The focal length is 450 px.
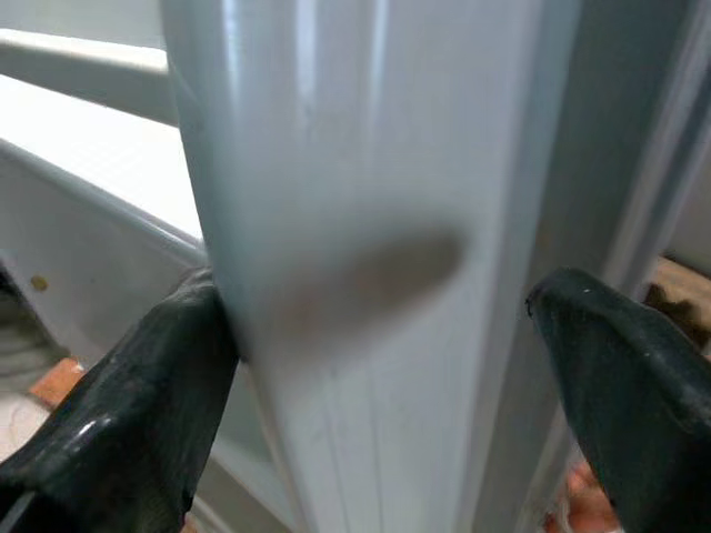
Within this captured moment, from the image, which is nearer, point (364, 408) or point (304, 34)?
point (304, 34)

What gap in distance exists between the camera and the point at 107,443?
0.055m

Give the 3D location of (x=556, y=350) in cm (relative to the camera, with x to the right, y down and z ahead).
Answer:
(4.1, 1.9, 9.1)

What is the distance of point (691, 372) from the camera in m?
0.061

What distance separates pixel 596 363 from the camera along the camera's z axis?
0.077m

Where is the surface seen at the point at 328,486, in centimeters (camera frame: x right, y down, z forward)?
(-0.9, 7.4, 14.5)

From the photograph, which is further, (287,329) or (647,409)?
(287,329)

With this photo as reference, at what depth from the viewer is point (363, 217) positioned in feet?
0.282

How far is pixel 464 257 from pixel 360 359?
0.035 m

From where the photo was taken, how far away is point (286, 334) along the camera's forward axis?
0.092 m

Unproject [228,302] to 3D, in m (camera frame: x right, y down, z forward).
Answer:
(-0.024, 0.008, 0.086)

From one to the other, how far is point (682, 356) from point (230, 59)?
8.0 centimetres

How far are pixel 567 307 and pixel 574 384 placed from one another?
0.049 ft

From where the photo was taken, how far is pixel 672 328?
0.227 feet

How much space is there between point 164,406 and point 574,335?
0.071 m

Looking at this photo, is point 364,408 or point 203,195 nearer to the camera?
point 203,195

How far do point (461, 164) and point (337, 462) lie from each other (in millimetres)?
93

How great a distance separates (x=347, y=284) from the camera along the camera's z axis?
0.091 metres

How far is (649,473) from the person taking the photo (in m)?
0.065

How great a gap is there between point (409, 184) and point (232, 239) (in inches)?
1.42

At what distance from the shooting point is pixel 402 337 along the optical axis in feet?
0.353
